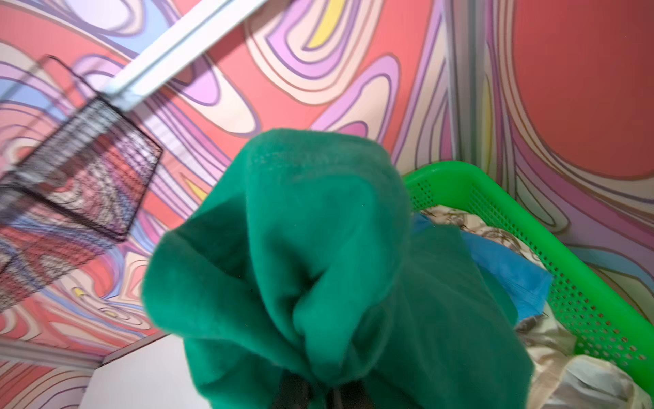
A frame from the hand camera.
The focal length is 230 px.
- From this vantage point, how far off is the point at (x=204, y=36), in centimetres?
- 26.4 centimetres or so.
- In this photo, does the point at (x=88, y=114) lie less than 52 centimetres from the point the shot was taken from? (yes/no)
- Yes
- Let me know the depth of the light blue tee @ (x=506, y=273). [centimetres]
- That's 30.4 centimetres.
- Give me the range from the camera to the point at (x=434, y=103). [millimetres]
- About 376 millimetres.
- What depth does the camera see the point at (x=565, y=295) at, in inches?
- The depth is 10.6 inches.
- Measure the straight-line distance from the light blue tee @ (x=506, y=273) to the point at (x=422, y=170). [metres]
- It comes to 0.199 metres.
